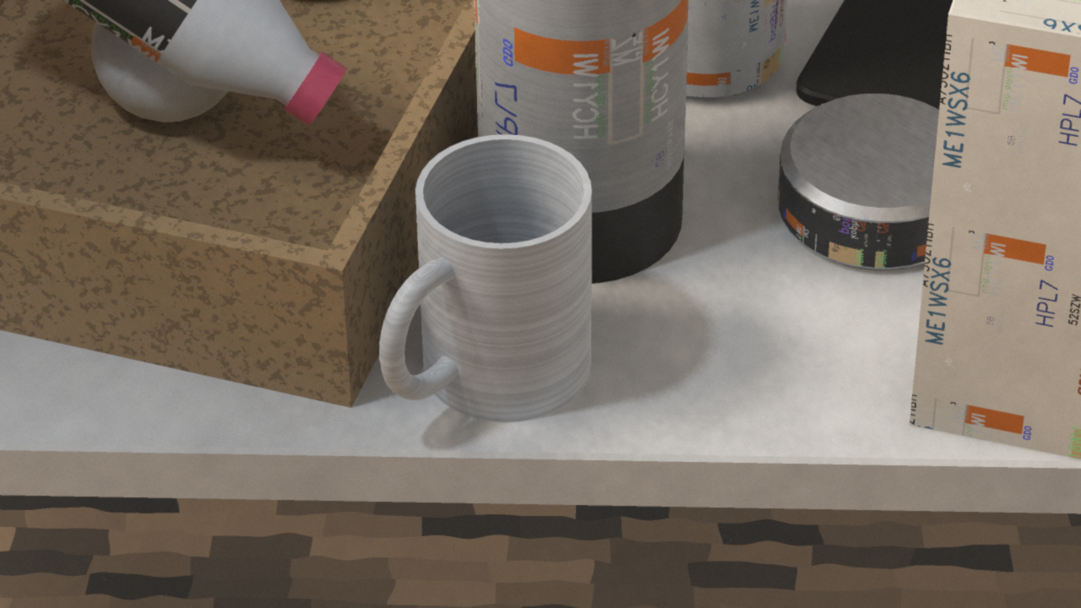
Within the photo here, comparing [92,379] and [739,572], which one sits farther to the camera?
[739,572]

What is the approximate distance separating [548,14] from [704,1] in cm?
15.8

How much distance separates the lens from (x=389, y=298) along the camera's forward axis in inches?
52.90

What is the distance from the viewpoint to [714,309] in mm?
1364

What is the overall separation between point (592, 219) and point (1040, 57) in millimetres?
247

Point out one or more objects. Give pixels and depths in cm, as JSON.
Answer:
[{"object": "can", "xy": [860, 180], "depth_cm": 137.2}]

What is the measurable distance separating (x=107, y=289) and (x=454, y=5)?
27.4cm

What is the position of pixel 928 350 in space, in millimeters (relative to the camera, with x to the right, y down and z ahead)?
(154, 18, 1281)

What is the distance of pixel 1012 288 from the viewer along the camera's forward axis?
124.7cm

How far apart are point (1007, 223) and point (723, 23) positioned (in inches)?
9.68

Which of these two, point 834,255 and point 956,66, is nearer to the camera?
point 956,66

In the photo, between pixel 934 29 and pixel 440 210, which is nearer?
pixel 440 210

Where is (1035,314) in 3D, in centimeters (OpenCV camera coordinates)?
(19.2, 0.4, 125.3)

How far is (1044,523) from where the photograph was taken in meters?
2.466

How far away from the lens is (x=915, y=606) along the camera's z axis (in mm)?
2404

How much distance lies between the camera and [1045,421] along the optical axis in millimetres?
1288

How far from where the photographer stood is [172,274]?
4.277 ft

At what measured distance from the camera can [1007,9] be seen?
46.12 inches
